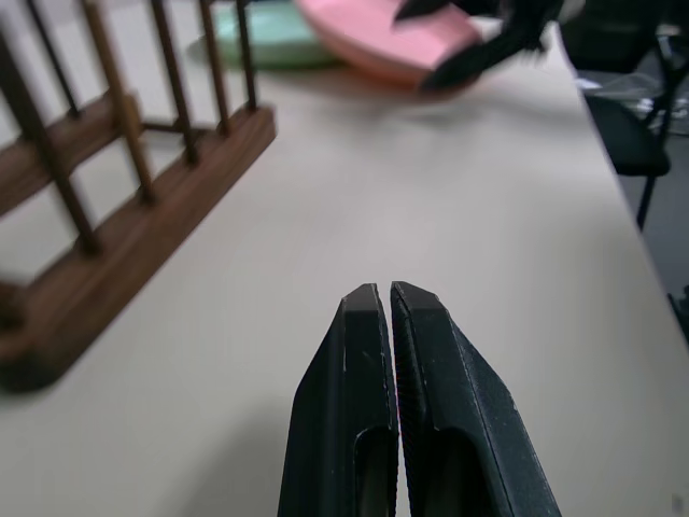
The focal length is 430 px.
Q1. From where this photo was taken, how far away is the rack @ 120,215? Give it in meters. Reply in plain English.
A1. From where the picture was taken, the rack @ 120,215 is about 0.180m away.

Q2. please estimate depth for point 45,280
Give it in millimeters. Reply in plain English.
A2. From the viewpoint of this photo, point 45,280 is 150mm away.

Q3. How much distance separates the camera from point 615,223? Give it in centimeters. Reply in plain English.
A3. In camera coordinates, point 615,223 has a depth of 21.3cm.

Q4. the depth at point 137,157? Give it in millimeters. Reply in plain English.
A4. Relative to the camera, point 137,157 sits at a depth of 172mm.

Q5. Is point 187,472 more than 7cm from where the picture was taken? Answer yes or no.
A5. Yes.

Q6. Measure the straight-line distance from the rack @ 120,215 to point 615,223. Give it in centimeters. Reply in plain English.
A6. The rack @ 120,215 and point 615,223 sit about 23.6cm from each other.

